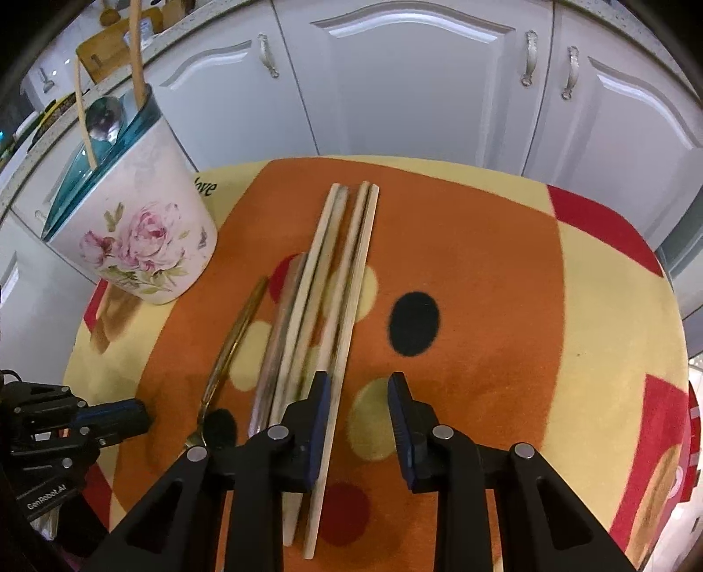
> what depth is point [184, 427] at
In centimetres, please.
13.3 centimetres
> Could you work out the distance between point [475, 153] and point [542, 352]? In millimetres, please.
459 millimetres
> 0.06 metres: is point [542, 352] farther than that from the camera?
yes
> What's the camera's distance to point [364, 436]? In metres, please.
0.120 metres
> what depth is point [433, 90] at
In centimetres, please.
32.7 centimetres
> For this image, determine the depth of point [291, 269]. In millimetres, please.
159 millimetres
